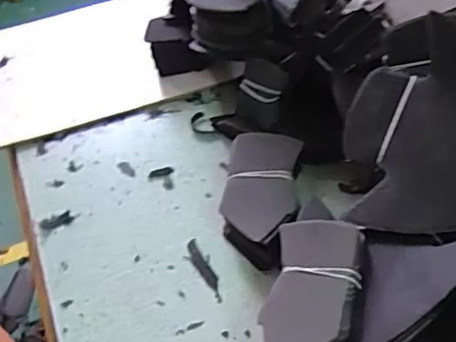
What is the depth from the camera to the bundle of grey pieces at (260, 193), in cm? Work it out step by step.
Edges: (279, 134), (254, 267)
Physical size across the line of sight: about 14.8 cm
Size in pixels = sqrt((279 - 254)^2 + (267 - 134)^2) = 135 px
Focal length: about 570 px
Distance = focal length * physical size / size in pixels = 570 * 14.8 / 135 = 62.5 cm
